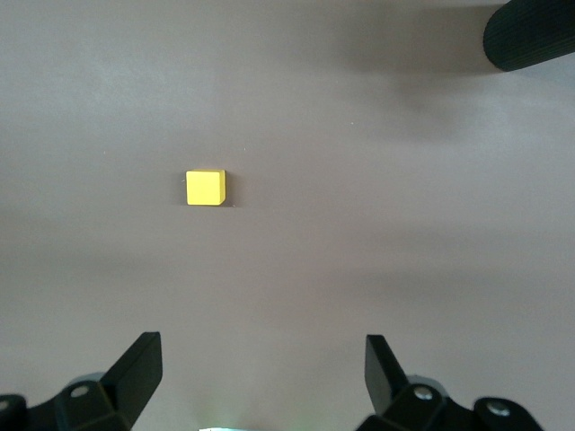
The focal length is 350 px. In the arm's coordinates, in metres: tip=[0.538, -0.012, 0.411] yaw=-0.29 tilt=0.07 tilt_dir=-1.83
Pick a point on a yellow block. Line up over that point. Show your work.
Yellow block: at (207, 184)
Going straight down, the gripper lands at: (280, 207)
Gap right in the picture: about -0.104 m
Gap up in the picture: about 0.045 m
Picture right, in the arm's axes = (cos(yaw), sin(yaw)) = (cos(-0.29), sin(-0.29)) = (0.958, -0.286)
Picture up, in the arm's axes = (-sin(yaw), cos(yaw)) = (0.286, 0.958)
Move = gap right * picture right + gap up * picture up = -0.104 * (0.958, -0.286) + 0.045 * (0.286, 0.958) = (-0.087, 0.073) m
Goal = tip + move = (0.538, -0.012) + (-0.087, 0.073) = (0.451, 0.061) m
Distance to move = sqrt((-0.087)^2 + 0.073^2) = 0.114 m
Lined up before the move (within 0.02 m)? 0.114 >= 0.02, so no
